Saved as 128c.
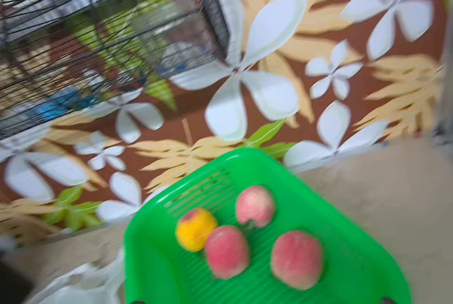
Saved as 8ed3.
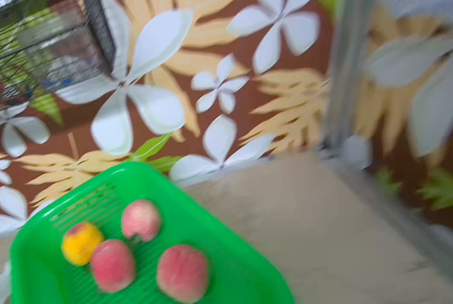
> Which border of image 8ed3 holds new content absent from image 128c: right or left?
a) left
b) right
b
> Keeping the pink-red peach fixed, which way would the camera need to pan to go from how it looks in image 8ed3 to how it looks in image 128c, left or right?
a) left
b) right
a
